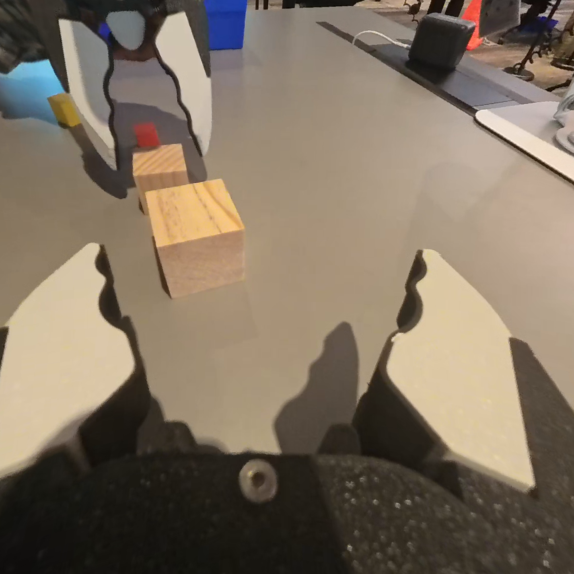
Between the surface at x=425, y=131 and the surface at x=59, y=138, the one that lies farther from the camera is the surface at x=425, y=131.
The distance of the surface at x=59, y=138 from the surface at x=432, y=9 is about 2.75 metres.
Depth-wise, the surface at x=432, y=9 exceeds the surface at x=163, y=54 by 1.88 metres.
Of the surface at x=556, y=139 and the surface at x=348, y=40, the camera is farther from the surface at x=348, y=40.
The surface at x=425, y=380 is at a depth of 0.07 metres.
